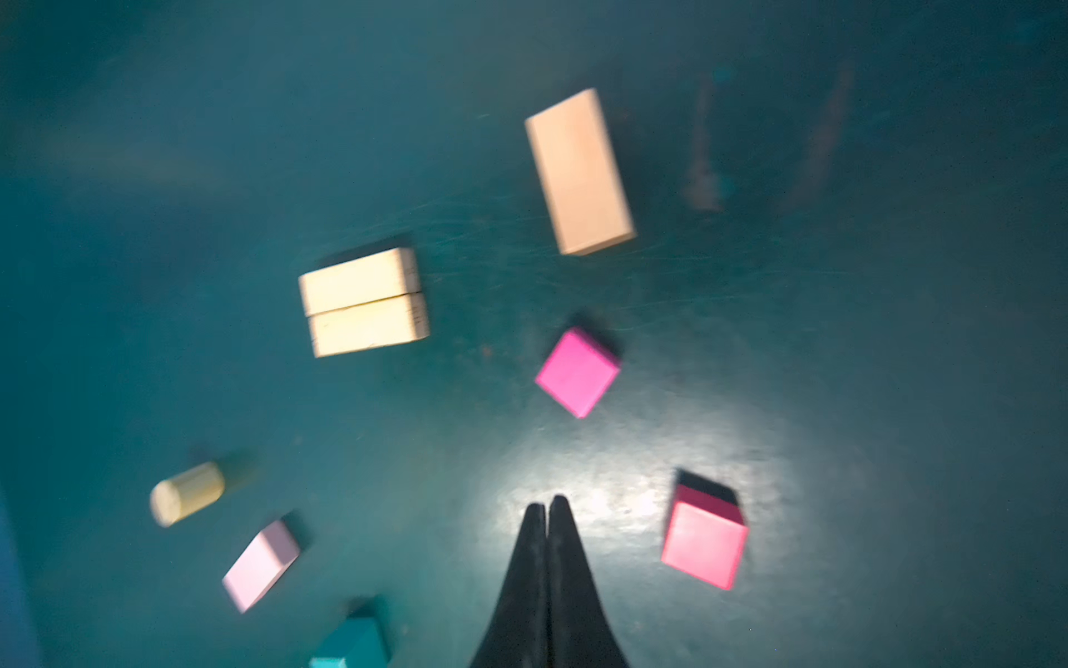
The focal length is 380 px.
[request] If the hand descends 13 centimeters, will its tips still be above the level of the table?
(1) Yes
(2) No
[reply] 2
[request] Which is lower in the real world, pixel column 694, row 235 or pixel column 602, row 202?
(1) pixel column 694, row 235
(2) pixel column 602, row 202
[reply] 1
